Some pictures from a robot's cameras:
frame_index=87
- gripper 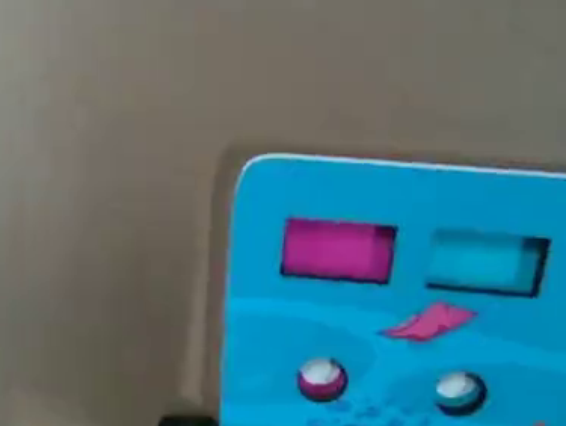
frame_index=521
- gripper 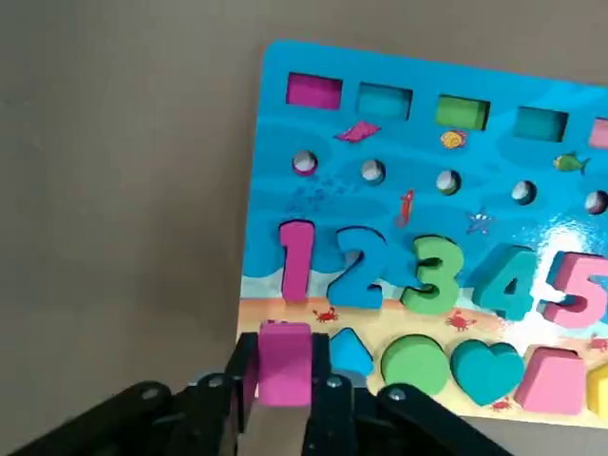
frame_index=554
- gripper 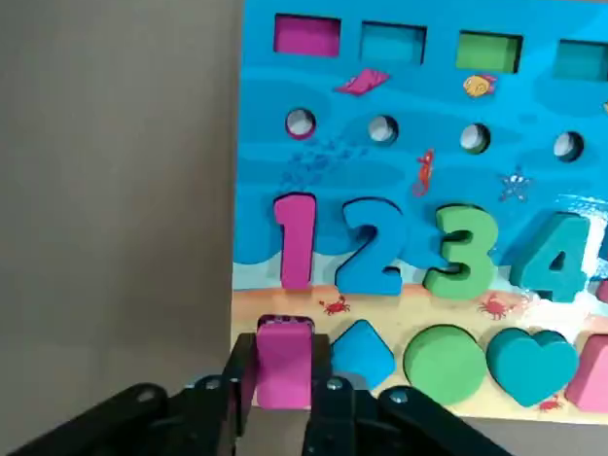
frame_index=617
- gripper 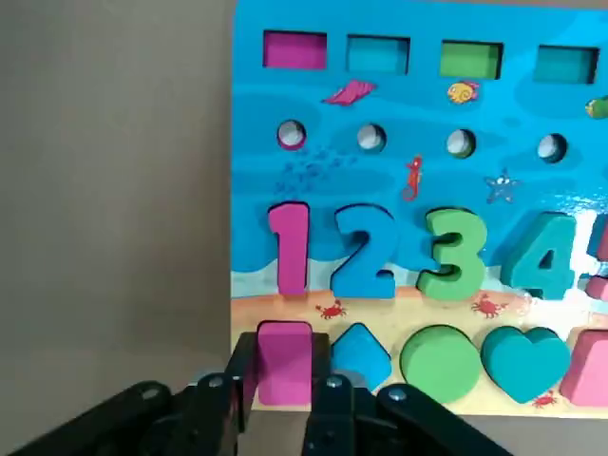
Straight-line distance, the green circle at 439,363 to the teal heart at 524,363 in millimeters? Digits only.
38
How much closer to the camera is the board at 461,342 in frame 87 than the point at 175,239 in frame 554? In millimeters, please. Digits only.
21
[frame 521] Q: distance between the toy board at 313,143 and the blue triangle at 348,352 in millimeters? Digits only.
104
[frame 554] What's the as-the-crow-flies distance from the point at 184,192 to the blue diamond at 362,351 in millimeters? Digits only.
99
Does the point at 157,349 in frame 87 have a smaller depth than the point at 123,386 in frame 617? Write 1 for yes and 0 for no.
1
